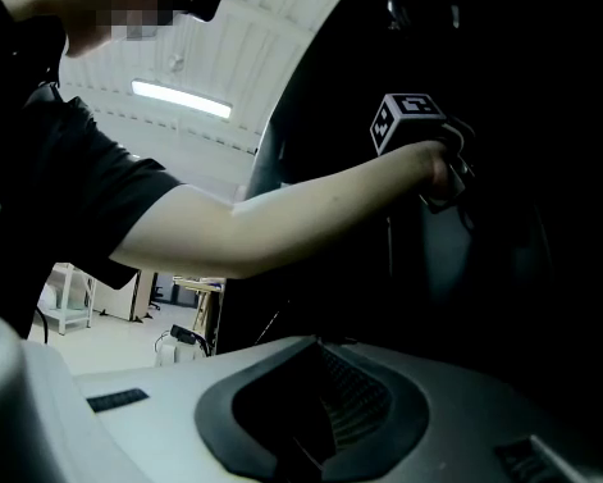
sensor-to-point at x=214, y=77 distance: 5.7 feet
true distance the point at x=269, y=105 to the point at x=224, y=158: 3.8 feet
the point at x=195, y=95 camera depth: 5.1 feet
